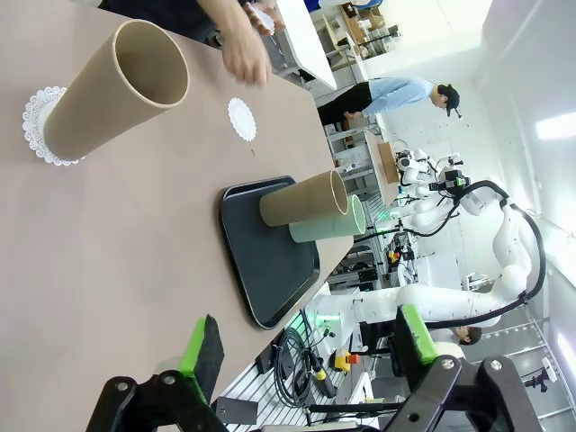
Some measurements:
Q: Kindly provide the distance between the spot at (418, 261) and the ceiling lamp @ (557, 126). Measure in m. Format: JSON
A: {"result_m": 2.15}
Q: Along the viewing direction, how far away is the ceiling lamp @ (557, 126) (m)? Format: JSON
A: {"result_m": 2.42}
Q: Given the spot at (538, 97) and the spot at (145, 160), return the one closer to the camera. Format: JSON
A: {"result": "spot at (145, 160)"}
